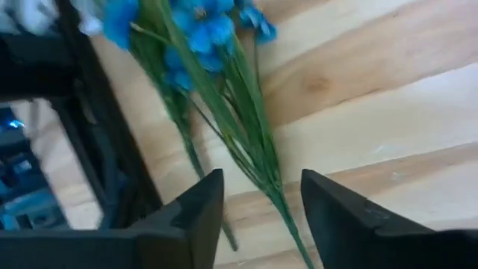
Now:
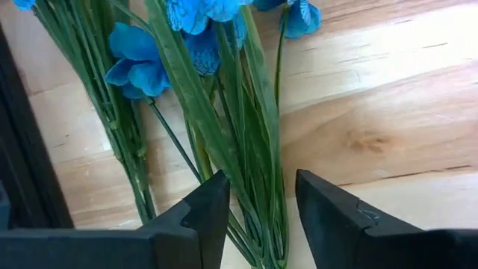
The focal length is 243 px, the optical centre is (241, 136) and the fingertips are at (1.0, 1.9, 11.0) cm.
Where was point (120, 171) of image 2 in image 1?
[173, 128]
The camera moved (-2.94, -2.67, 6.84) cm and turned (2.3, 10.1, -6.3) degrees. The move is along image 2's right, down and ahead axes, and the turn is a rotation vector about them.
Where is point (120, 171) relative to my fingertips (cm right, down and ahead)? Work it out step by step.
Same point in image 1: (173, 128)
Lens distortion: small
With the camera's turn undone = (173, 128) rotated by (-2.3, -10.1, 6.3) degrees = (125, 127)
Disparity in y = 127 - 171 = -44 px
Pixels from centre = 127 - 136 = -9 px
Depth = (focal length * move down - pixels from centre * move ahead) / disparity = (243 * (-2.67) - (-9) * 6.84) / (-44) = (-648.81 - (-61.56)) / (-44) = -587.25 / (-44) = 13.3 cm
Right of the camera = (x - centre x) * depth / focal length = (120 - 241) * 13.3 / 243 = -6.6 cm
Down from the camera = (y - centre y) * depth / focal length = (171 - 136) * 13.3 / 243 = 1.9 cm
Offset = (right, down, depth) - fingertips = (-6.6, 1.9, 13.3) - (1.0, 1.9, 11.0) = (-7.6, 0.0, 2.3) cm
Would the fingertips close on that exact spot? no
